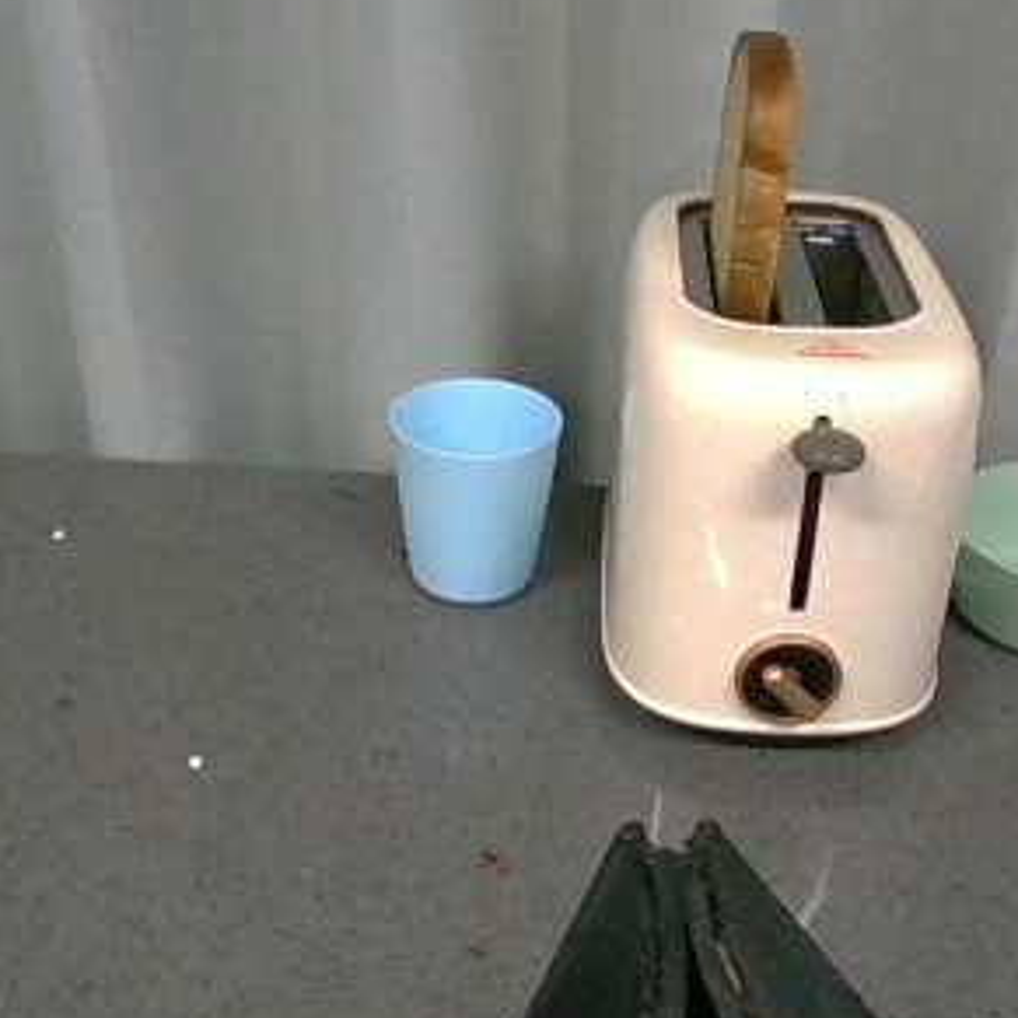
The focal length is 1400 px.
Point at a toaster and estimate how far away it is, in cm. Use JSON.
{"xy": [792, 470], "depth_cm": 48.5}
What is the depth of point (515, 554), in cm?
63.8
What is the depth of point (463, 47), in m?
0.63
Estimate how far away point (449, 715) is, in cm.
57.3
